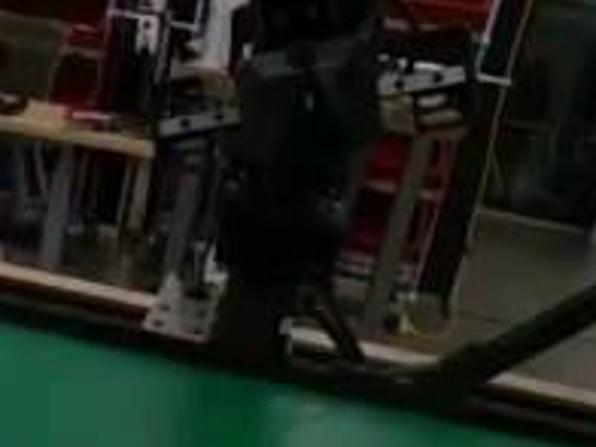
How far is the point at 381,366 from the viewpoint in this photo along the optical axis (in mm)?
835

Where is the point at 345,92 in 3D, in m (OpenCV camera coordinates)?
(0.022, -0.071, 0.585)

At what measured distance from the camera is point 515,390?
864 mm

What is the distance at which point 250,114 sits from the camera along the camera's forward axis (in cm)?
59.2

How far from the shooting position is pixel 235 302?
768 mm

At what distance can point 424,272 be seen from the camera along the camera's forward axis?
15.103 feet

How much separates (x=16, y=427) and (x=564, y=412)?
47.2 cm

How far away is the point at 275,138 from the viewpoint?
61.1cm

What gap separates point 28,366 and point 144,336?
11.9 cm

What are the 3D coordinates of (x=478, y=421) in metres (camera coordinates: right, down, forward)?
(0.135, 0.154, 0.800)

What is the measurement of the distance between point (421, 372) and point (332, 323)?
81 mm

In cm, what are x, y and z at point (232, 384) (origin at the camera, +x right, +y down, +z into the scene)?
(-4.9, 12.0, 74.2)

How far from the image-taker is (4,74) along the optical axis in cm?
336.9

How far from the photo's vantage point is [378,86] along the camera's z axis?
59.9cm

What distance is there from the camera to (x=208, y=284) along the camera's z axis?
0.876 meters
